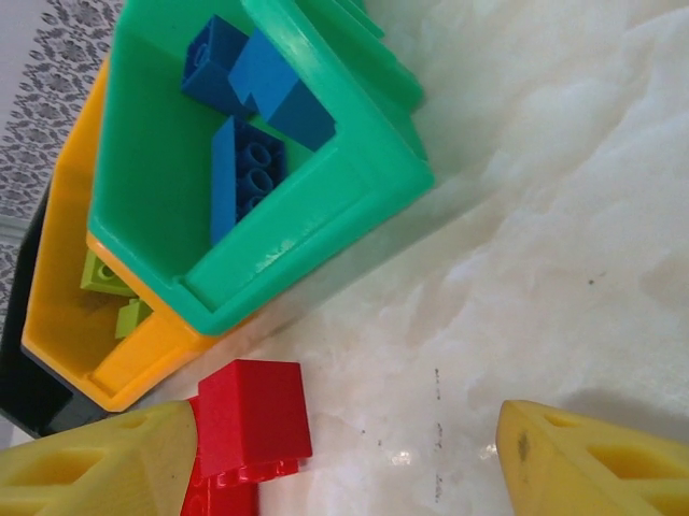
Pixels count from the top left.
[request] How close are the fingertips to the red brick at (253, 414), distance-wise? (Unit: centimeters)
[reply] Distance is 8 centimetres.
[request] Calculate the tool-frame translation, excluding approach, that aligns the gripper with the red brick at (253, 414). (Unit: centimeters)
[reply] Go 3 centimetres to the left and 5 centimetres down.
